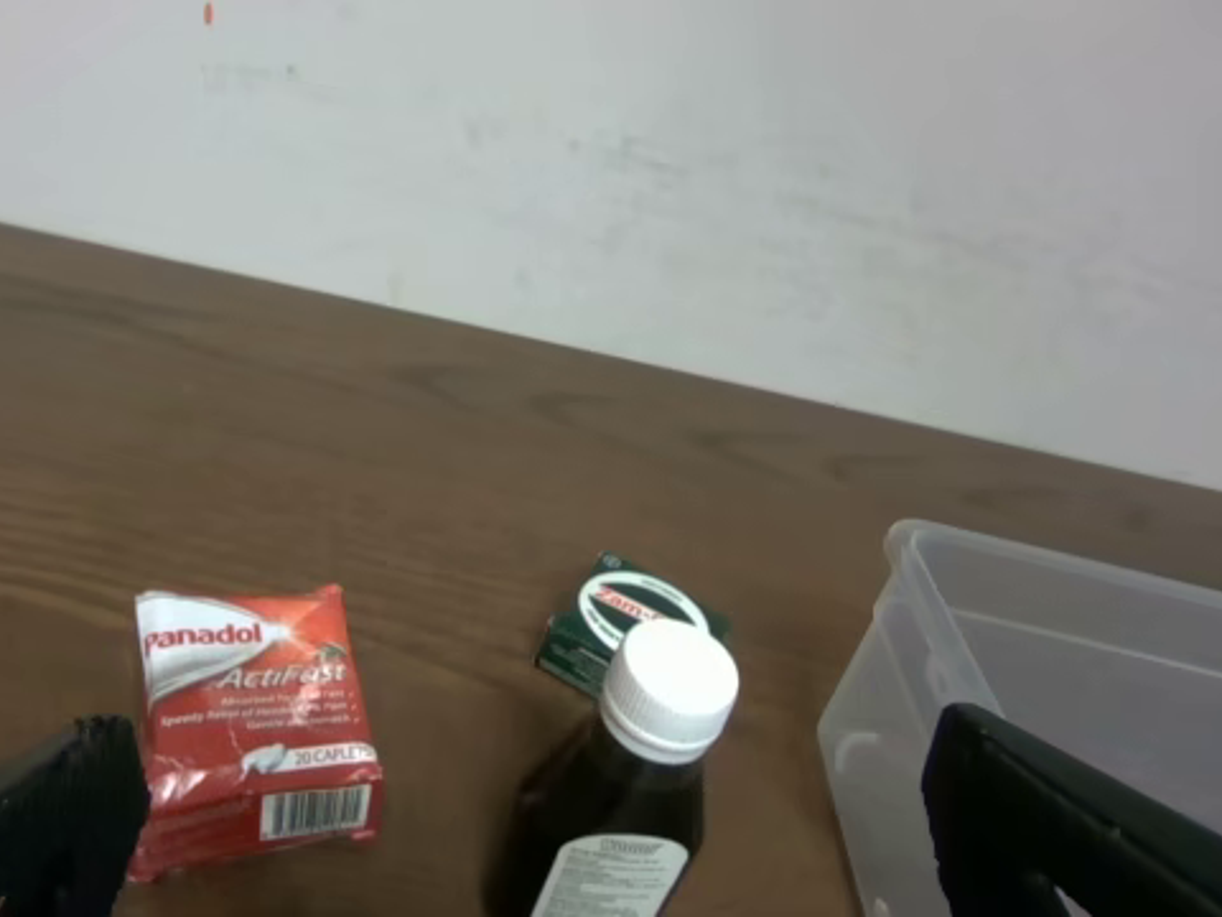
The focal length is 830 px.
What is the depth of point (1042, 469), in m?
0.63
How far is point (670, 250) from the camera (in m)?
0.58
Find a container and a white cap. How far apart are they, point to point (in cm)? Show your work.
Container: pixel (1157, 673), depth ~ 32.4 cm
White cap: pixel (670, 676), depth ~ 19.5 cm
Difference in the image plane ~ 22.0 cm
Depth difference = 32.4 - 19.5 = 12.9 cm
Total distance = sqrt(difference in the image plane**2 + depth difference**2) = sqrt(22.0**2 + 12.9**2) = 25.5 cm
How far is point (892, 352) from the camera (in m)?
0.62
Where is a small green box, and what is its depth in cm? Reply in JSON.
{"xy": [625, 597], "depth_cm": 34.9}
